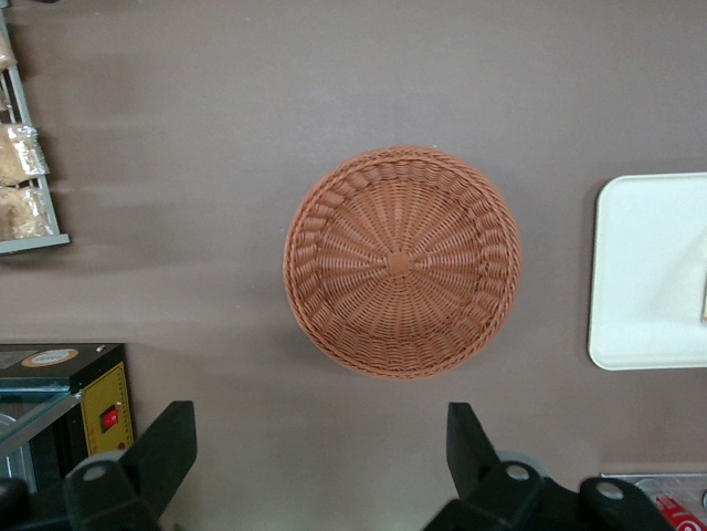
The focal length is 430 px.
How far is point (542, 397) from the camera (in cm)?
61.1
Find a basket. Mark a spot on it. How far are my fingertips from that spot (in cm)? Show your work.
Where the fingertips would meet: at (324, 408), depth: about 16.3 cm
Basket: at (403, 243), depth: about 56.4 cm
Forward = object depth - fingertip depth = 56.4 - 16.3 = 40.1 cm
Right of the fingertips: about 7.4 cm
Down from the fingertips: about -8.8 cm
Total distance = sqrt(forward^2 + right^2 + down^2) = sqrt(40.1^2 + 7.4^2 + (-8.8)^2) = 41.7 cm
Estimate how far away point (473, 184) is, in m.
0.50
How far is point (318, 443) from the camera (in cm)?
63.3
